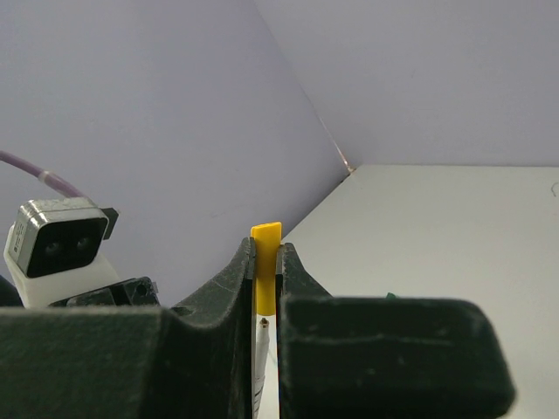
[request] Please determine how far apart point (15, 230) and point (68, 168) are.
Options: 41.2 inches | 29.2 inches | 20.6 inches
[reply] 20.6 inches
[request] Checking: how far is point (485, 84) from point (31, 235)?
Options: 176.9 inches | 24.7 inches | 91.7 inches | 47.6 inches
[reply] 24.7 inches
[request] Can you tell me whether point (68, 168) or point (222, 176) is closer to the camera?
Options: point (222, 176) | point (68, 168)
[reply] point (68, 168)
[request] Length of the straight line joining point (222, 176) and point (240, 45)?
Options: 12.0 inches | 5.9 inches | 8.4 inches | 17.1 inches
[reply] 12.0 inches
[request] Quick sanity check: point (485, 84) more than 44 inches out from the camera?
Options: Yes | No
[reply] No
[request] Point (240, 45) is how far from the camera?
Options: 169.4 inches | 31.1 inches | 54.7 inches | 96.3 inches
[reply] 31.1 inches
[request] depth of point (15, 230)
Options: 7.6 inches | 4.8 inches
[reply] 7.6 inches
